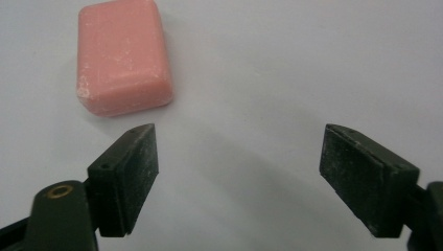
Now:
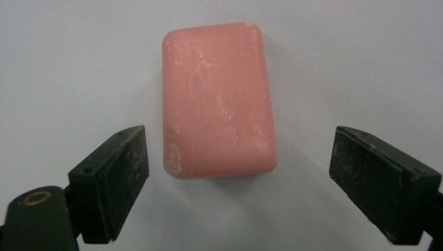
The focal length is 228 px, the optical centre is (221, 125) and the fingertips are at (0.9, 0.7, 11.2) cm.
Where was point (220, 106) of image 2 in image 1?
[120, 46]
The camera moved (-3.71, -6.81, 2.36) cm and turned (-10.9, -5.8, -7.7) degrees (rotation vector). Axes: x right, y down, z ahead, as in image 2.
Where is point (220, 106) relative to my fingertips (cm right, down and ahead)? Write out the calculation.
Match in image 1: (120, 46)
Lens distortion: small
Without the rotation = (120, 46) rotated by (10.9, 5.8, 7.7) degrees = (153, -15)
Shift in y = -15 - 106 = -121 px
Pixels from centre = -15 - 125 = -140 px
Depth = (focal length · move down - pixels from centre · move ahead) / shift = (228 · (-6.81) - (-140) · 2.36) / (-121) = (-1552.68 - (-330.4)) / (-121) = -1222.28 / (-121) = 10.1 cm
Right of the camera = (x - centre x) · depth / focal length = (220 - 221) · 10.1 / 228 = 0.0 cm
Down from the camera = (y - centre y) · depth / focal length = (106 - 125) · 10.1 / 228 = -0.8 cm
From the fingertips = (right, down, depth) - fingertips = (0.0, -0.8, 10.1) - (0.9, 0.7, 11.2) = (-0.9, -1.5, -1.1) cm
Between the fingers? maybe
